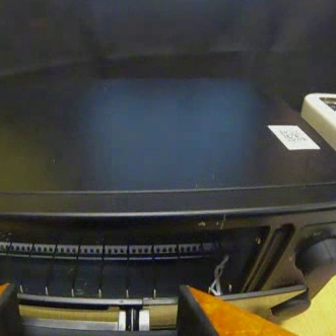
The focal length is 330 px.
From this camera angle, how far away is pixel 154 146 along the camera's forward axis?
0.710ft

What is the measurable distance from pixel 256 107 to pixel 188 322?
231mm

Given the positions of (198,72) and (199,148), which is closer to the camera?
(199,148)

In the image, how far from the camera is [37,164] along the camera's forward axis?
7.44 inches

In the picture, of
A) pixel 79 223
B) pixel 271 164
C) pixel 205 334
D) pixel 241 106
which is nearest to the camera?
pixel 205 334

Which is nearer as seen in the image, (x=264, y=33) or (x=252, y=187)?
(x=252, y=187)

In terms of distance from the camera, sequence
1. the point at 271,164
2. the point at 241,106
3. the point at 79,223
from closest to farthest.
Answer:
the point at 79,223 → the point at 271,164 → the point at 241,106

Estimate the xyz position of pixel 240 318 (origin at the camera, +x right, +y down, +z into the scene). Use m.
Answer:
(0.032, 0.067, 0.115)

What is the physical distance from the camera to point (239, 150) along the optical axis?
0.720ft

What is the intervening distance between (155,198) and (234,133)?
4.16 inches

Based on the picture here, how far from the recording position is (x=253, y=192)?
0.585ft

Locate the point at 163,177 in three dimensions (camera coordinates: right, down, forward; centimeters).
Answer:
(-0.3, 0.7, 18.4)

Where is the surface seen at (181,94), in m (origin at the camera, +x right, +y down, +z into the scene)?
(0.015, -0.083, 0.315)

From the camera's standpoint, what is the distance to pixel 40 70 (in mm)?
486

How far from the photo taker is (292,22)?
1.812 feet

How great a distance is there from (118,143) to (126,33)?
0.363 m

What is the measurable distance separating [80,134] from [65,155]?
3.3 cm

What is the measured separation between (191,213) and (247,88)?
0.240m

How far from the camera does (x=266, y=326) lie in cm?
10.7

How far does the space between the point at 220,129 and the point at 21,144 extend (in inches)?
5.79

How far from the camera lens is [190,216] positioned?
15.9 cm

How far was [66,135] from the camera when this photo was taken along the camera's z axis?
22.7cm
